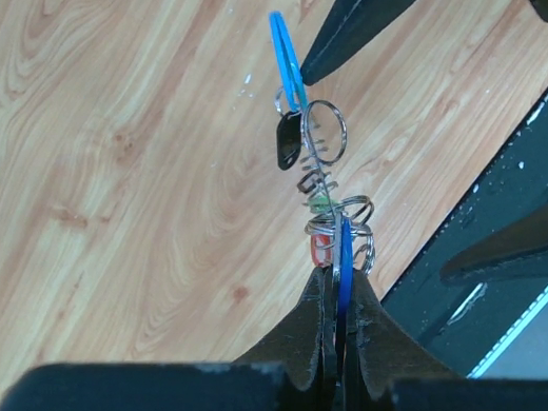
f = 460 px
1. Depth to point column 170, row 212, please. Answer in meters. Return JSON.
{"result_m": 0.435}
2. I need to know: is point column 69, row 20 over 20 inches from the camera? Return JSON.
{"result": false}
